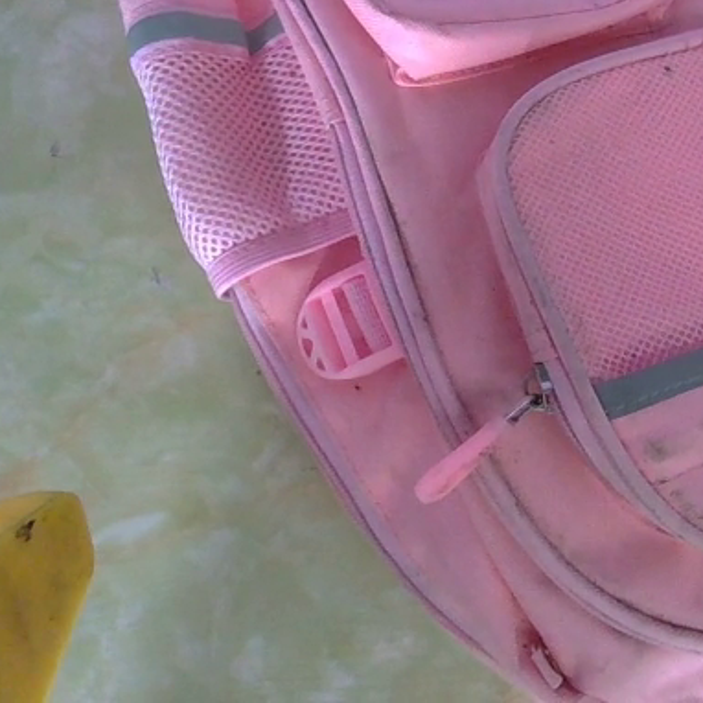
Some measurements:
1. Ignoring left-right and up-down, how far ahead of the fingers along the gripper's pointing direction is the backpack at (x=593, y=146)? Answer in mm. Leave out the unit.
124
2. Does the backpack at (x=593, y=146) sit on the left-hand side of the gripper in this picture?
no
